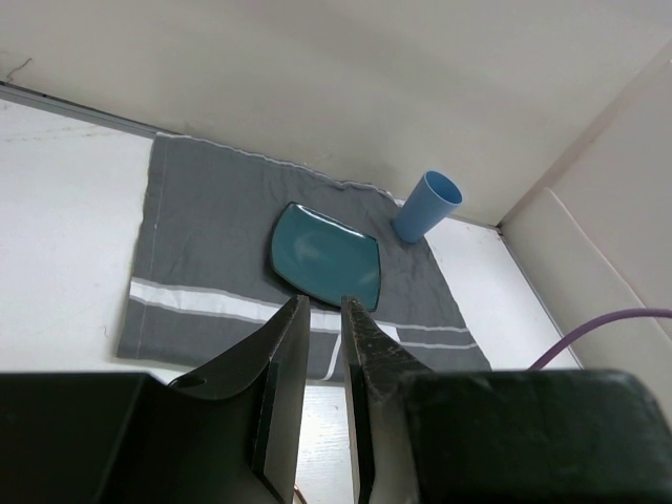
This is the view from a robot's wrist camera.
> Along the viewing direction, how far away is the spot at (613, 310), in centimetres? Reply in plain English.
Around 82.3 centimeters.
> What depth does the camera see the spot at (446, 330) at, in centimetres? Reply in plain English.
Roughly 67.6 centimeters.
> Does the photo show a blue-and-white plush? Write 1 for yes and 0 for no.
0
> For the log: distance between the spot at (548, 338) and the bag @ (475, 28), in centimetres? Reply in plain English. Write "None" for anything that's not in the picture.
None
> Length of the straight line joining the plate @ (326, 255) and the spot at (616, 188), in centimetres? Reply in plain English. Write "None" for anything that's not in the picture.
roughly 65.7 centimeters
